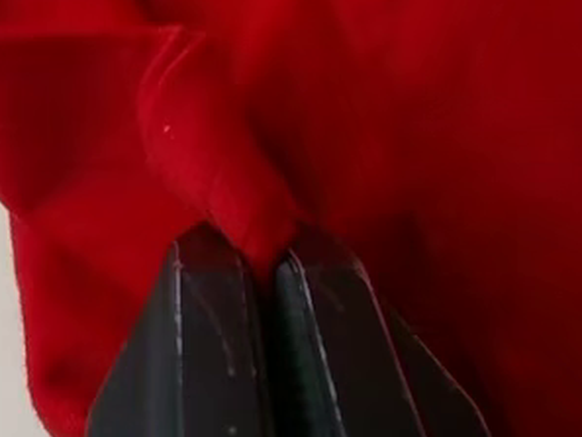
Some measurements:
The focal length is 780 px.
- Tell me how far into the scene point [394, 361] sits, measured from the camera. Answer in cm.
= 6.7
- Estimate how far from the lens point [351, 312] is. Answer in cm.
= 7.0
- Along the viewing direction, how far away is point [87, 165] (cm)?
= 11.0
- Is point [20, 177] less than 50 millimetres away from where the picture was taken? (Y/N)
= N
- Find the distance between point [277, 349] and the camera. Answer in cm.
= 7.3
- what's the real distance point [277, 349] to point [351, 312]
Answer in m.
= 0.008
